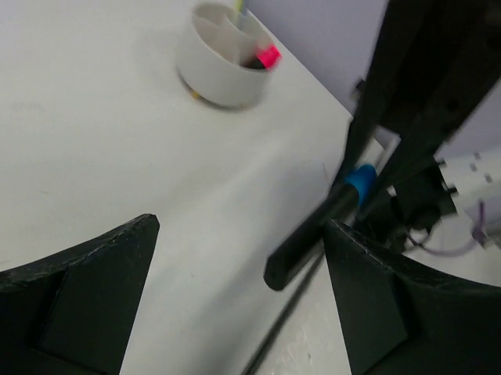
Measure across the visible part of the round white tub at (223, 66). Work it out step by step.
Physical size: about 11.2 cm
Opposite edges: (208, 100), (236, 26)
Apparent size = sqrt((236 - 208)^2 + (100 - 26)^2) = 79 px
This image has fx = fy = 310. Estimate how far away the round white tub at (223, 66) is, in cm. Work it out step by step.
Depth = focal length * physical size / apparent size = 310 * 11.2 / 79 = 43.9 cm
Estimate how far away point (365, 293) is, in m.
0.095
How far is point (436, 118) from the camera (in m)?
0.170
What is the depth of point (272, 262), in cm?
13.7
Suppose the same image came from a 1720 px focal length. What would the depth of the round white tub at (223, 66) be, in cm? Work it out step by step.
Depth = focal length * physical size / apparent size = 1720 * 11.2 / 79 = 243.8 cm
